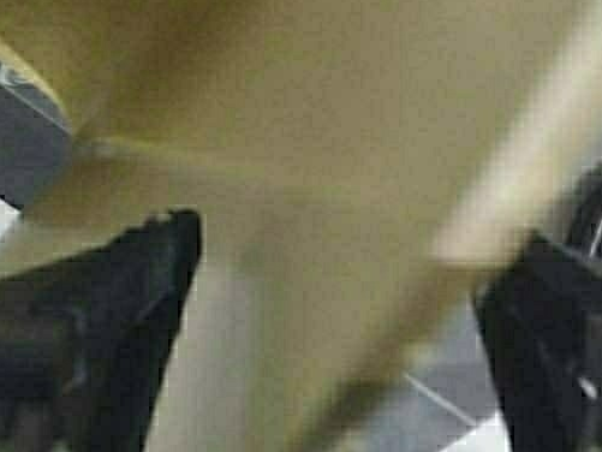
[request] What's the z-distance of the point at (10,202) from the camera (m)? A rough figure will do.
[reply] 0.93 m.
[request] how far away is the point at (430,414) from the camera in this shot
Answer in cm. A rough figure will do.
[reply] 117 cm.
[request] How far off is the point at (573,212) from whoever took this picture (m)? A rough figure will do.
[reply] 0.92 m.
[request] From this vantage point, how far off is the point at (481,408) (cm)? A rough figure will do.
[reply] 114 cm.
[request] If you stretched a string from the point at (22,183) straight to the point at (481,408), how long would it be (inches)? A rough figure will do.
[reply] 28 in.
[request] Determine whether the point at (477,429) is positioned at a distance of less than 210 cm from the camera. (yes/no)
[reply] Yes.
